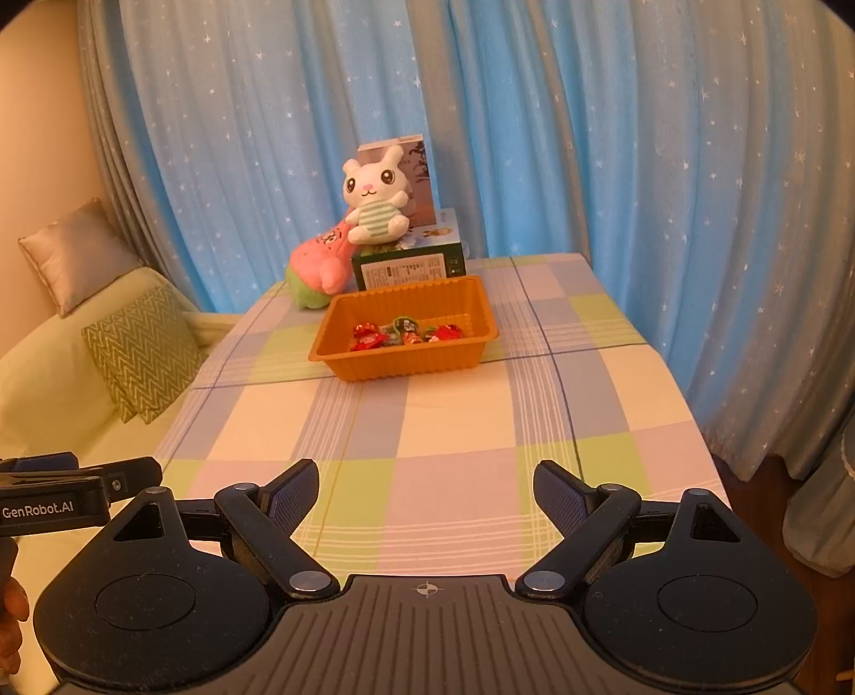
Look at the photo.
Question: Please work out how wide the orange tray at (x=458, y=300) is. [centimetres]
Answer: 27.4

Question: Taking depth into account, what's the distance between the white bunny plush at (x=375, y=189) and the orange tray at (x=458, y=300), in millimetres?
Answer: 257

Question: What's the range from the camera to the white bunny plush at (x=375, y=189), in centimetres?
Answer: 67.5

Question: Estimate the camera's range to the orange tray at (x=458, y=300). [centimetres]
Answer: 71.8

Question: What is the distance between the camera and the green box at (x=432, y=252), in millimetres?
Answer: 699

